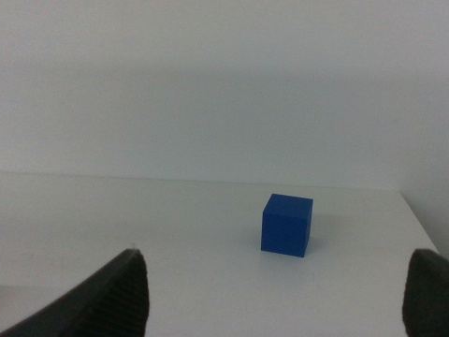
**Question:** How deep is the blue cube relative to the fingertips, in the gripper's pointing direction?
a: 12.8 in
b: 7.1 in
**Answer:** a: 12.8 in

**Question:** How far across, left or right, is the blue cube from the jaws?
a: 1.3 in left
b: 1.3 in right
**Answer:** b: 1.3 in right

